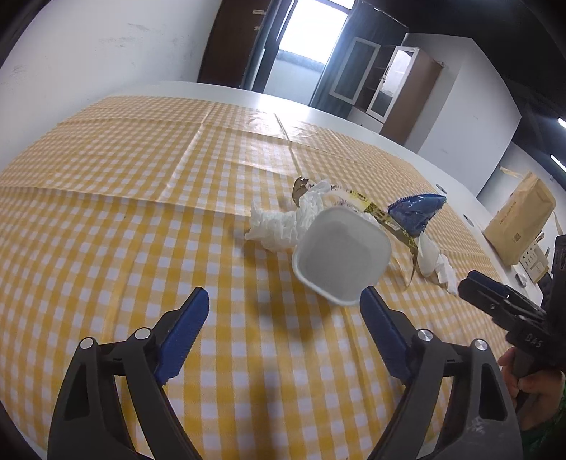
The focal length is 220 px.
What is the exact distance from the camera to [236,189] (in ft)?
0.88

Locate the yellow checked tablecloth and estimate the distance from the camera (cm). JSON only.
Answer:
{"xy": [120, 218], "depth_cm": 17.6}

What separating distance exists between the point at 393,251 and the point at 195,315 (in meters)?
0.27

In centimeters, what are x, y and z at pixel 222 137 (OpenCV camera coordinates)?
(-11.2, -17.3, 37.4)

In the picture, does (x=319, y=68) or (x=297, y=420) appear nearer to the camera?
(x=297, y=420)

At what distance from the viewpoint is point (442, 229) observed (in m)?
0.42

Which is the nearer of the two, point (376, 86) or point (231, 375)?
point (231, 375)

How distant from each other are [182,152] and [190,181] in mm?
80

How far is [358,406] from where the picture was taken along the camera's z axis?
12.1cm

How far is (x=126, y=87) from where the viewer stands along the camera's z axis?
22.17 inches

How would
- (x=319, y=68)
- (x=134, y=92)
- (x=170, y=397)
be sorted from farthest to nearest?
1. (x=319, y=68)
2. (x=134, y=92)
3. (x=170, y=397)

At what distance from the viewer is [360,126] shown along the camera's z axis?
3.337 ft

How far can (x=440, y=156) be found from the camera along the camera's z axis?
2052 mm

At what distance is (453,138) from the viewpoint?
187.4 centimetres

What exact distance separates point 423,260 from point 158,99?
0.74 metres

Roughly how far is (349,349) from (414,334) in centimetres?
10.8

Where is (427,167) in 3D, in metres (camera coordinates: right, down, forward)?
(0.778, -0.338, 0.967)

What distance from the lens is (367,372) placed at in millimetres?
145
